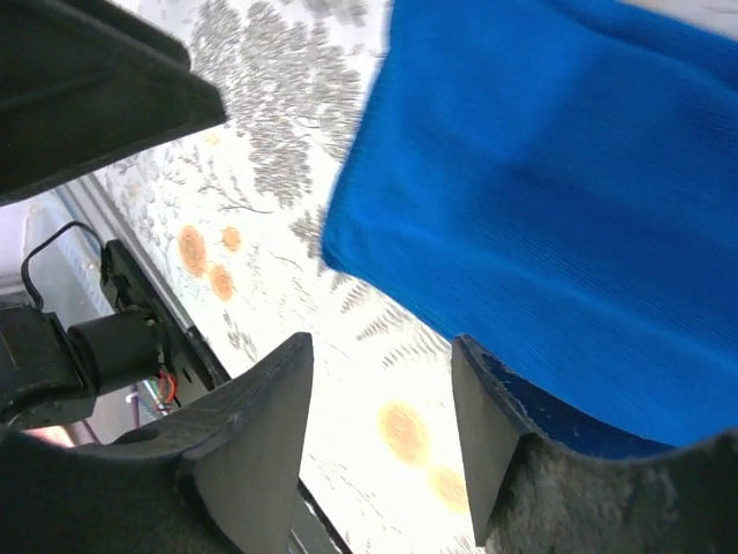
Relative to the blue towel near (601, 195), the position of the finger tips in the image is lower.
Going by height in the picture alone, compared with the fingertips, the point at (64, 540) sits lower.
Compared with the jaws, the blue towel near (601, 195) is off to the right.
